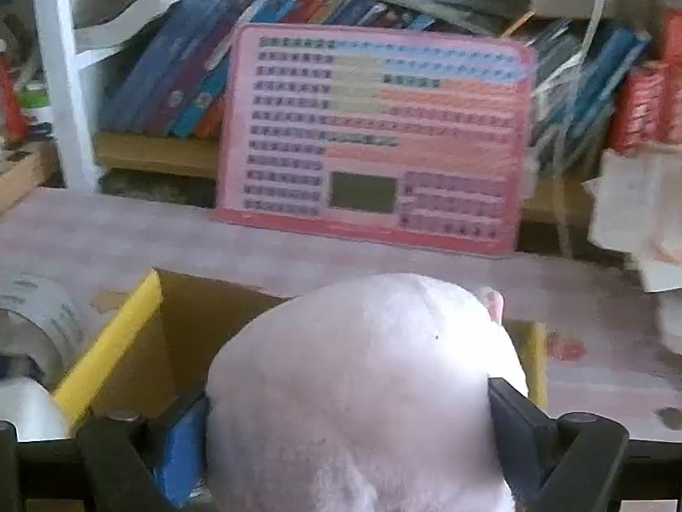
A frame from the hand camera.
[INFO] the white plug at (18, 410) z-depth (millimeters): 157
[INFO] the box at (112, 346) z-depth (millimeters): 320
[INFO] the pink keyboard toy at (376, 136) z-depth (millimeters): 601
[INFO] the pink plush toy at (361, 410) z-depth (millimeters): 108
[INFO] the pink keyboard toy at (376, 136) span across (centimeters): 21.4
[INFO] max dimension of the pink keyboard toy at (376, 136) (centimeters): 31.7
